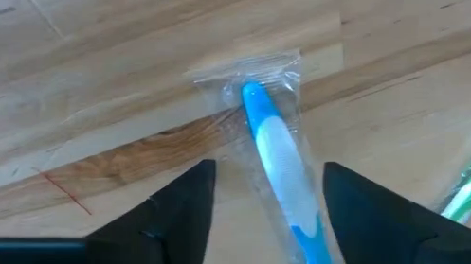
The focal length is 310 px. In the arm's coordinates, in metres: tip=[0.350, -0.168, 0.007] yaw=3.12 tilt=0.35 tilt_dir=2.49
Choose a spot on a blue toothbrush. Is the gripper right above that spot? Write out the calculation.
Blue toothbrush: at (277, 164)
Spot straight below the gripper: (267, 177)
Gap right in the picture ≈ 0.001 m
Gap up in the picture ≈ 0.012 m
Picture right, in the arm's axes = (cos(yaw), sin(yaw)) = (cos(3.12), sin(3.12)) = (-1.000, 0.022)
Picture up, in the arm's axes = (-sin(yaw), cos(yaw)) = (-0.022, -1.000)
Move = gap right × picture right + gap up × picture up = 0.001 × (-1.000, 0.022) + 0.012 × (-0.022, -1.000) = (-0.001, -0.012) m
Goal = tip + move = (0.350, -0.168) + (-0.001, -0.012) = (0.349, -0.180) m
Distance to move = √((-0.001)² + (-0.012)²) = 0.012 m
Lined up (within 0.02 m)? 0.012 < 0.02, so yes
